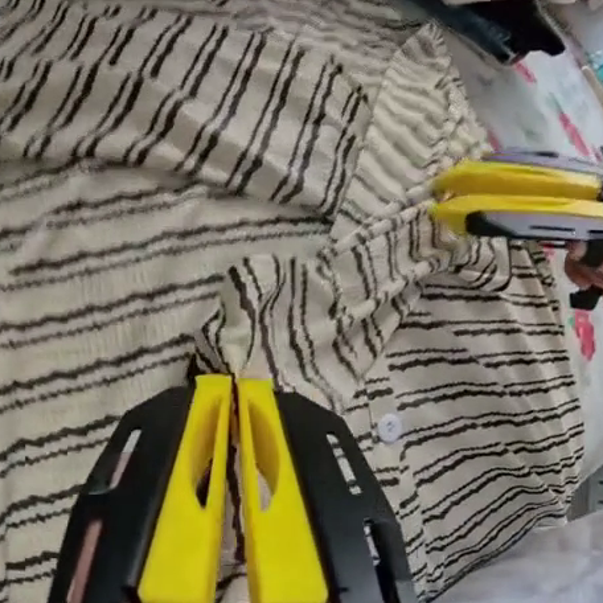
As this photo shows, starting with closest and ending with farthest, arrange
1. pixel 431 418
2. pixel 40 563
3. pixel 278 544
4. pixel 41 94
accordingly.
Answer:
pixel 278 544, pixel 40 563, pixel 41 94, pixel 431 418

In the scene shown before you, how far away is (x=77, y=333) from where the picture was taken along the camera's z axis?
0.530ft

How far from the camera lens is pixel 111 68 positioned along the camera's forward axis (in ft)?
0.612

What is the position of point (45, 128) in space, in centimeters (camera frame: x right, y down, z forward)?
(-13.6, -10.5, 16.9)

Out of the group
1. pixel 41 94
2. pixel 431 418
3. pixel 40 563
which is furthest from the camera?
pixel 431 418

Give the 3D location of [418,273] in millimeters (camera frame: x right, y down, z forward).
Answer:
(79, -21, 250)

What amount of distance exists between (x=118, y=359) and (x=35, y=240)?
3.06 inches

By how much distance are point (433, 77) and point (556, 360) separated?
0.330 m

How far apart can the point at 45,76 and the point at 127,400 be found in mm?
197

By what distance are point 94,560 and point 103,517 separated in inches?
0.40

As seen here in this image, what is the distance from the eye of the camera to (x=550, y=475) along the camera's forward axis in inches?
11.51

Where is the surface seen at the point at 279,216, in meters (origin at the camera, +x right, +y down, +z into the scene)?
(-0.012, -0.052, 0.227)

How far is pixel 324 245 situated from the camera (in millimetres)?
235

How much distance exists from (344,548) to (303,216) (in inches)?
7.84

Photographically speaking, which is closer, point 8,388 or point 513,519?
point 8,388

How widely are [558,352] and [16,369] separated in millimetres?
459

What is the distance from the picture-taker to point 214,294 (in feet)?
0.658

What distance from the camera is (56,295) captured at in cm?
16.1

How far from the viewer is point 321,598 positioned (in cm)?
5.3

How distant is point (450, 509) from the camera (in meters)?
0.229

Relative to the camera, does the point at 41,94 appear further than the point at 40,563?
Yes

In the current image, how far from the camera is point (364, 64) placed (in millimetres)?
339

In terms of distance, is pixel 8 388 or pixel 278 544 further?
pixel 8 388
